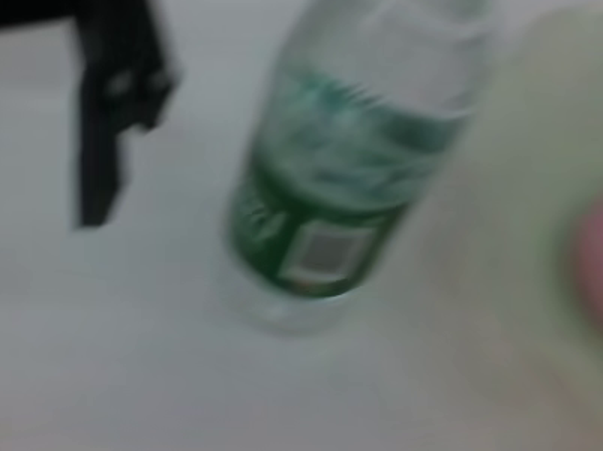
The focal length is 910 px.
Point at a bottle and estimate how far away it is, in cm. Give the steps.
Pixel: (381, 71)
Opposite edges: (301, 21), (465, 123)
Span in the image = √((465 - 301)² + (123 - 21)²) = 193 px
True span ≈ 5.4 cm
Depth = focal length · true span / span in the image = 910 · 5.4 / 193 = 25.5 cm
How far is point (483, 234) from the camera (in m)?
0.37
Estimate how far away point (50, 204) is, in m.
0.34
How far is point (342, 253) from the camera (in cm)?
28.7
